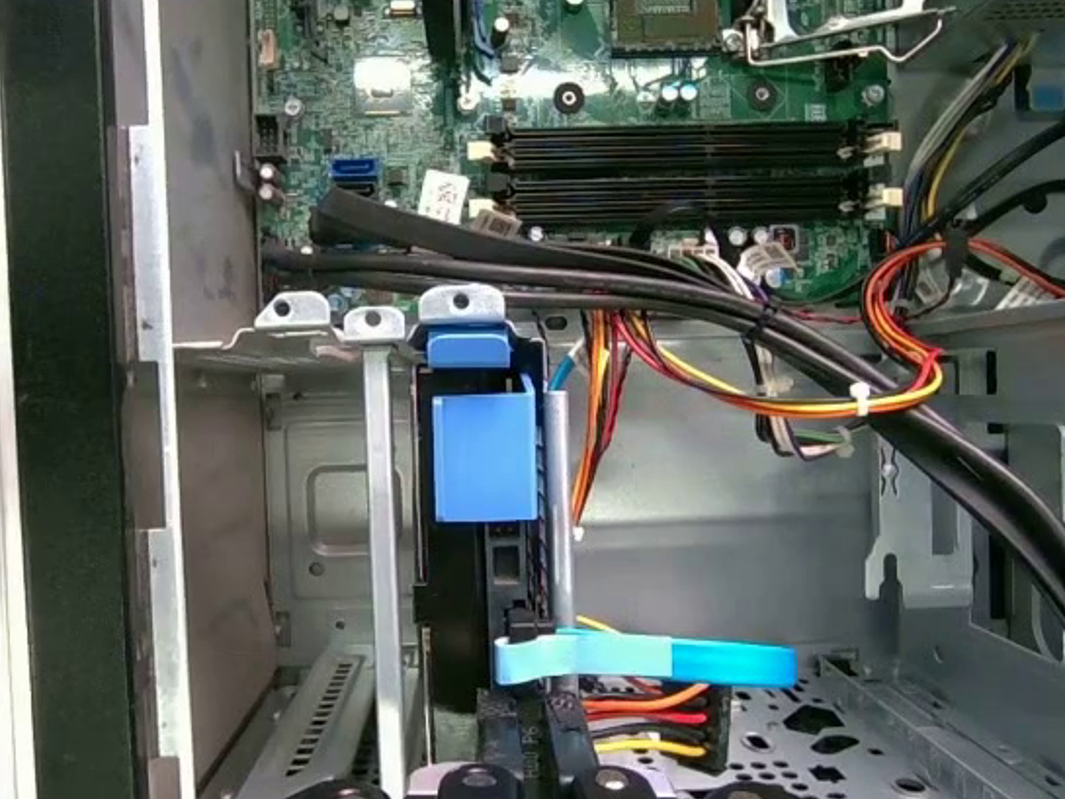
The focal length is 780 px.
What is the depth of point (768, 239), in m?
0.291
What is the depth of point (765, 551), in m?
0.319
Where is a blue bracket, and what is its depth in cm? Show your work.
Position in the image: (565, 653)
Edge pixels: (495, 657), (796, 659)
Size in the image = sqrt((796 - 495)^2 + (659 - 657)^2) = 301 px
Real size: about 6.3 cm
Distance = focal length * real size / size in the image = 780 * 6.3 / 301 = 16.3 cm
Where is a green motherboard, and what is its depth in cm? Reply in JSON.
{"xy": [348, 77], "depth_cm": 29.3}
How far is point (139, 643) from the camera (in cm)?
14.4
